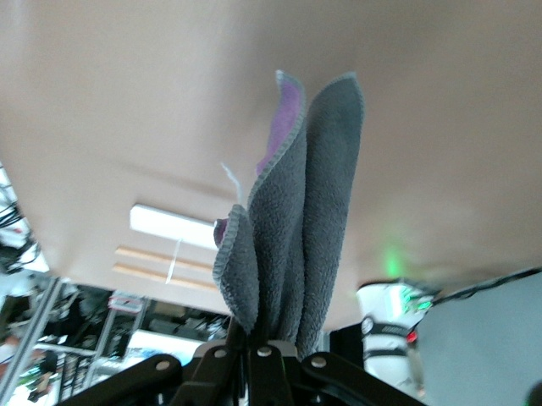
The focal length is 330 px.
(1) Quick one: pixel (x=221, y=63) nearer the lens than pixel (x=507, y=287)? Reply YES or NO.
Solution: YES
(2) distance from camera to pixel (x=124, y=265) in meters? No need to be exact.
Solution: 1.02 m
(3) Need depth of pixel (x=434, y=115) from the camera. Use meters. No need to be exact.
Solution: 0.45 m
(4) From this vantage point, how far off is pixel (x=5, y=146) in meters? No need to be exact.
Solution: 0.60 m
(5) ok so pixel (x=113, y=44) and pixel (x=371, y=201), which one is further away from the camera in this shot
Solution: pixel (x=371, y=201)
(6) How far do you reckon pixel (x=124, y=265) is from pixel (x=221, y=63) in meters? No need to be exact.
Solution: 0.81 m
